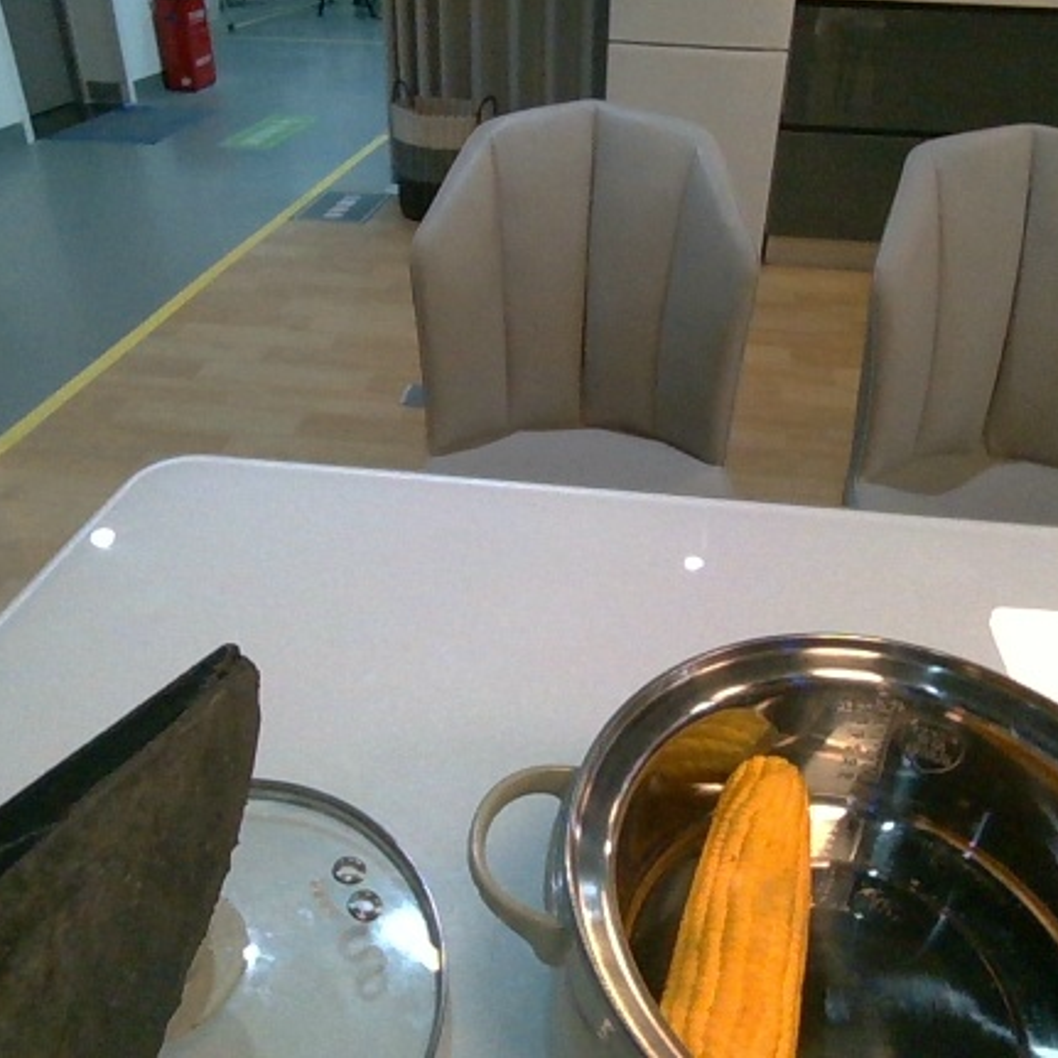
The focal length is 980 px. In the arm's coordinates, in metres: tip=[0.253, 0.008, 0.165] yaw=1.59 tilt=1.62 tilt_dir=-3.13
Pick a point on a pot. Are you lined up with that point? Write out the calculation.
Pot: at (865, 862)
Where the gripper would land if lowered vertically: below the picture
Error right in the picture ≈ 0.133 m
Error up in the picture ≈ 0.231 m
Picture right, in the arm's axes = (cos(yaw), sin(yaw)) = (cos(1.59), sin(1.59)) = (-0.019, 1.000)
Picture up, in the arm's axes = (-sin(yaw), cos(yaw)) = (-1.000, -0.019)
Move = error right · picture right + error up · picture up = 0.133 · (-0.019, 1.000) + 0.231 · (-1.000, -0.019) = (-0.234, 0.129) m
Goal = tip + move = (0.253, 0.008) + (-0.234, 0.129) = (0.019, 0.137) m
Distance to move = √((-0.234)² + 0.129²) = 0.267 m
Lined up (within 0.02 m)? 0.267 ≥ 0.02, so no
